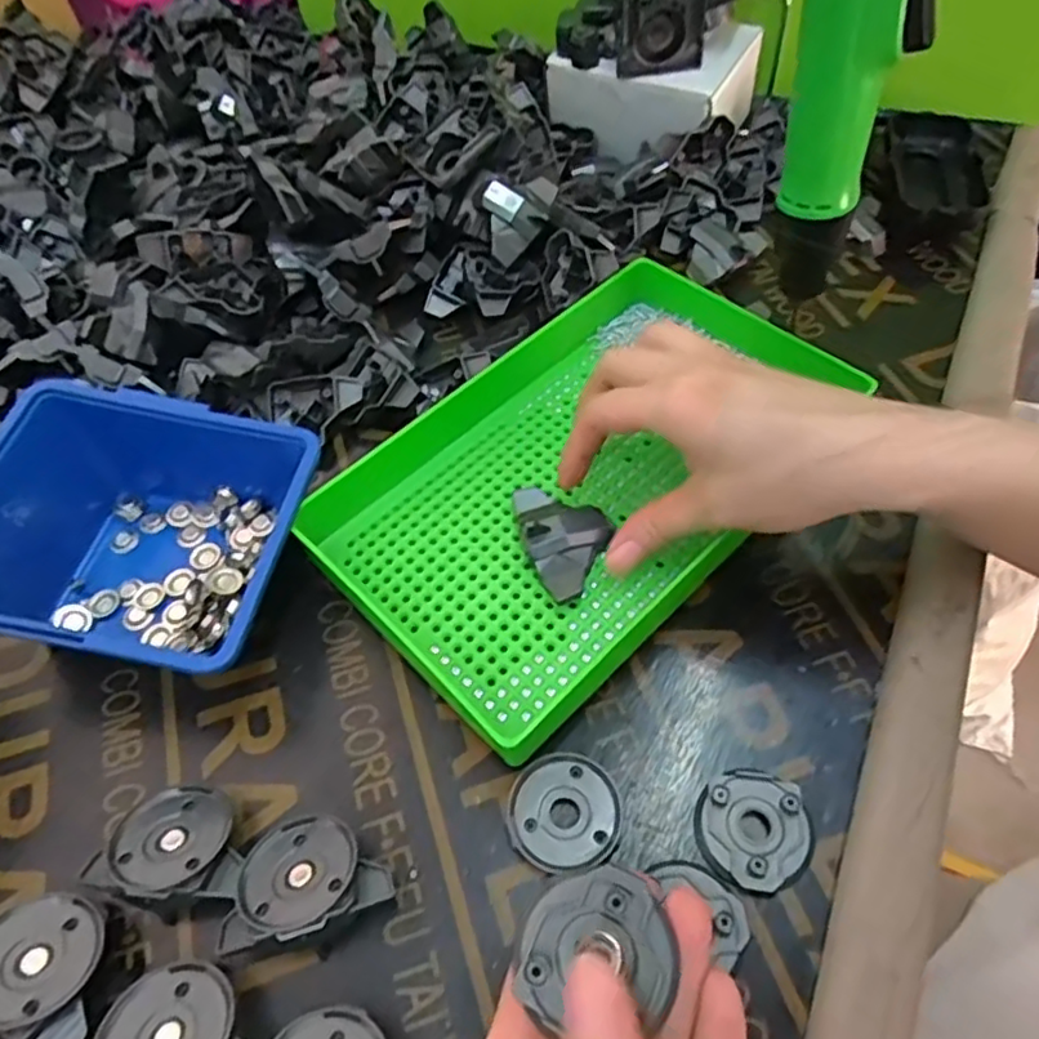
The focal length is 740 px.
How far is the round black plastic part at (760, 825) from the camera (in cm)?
27.8
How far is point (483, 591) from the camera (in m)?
0.343
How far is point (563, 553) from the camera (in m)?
0.322
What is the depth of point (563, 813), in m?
0.280
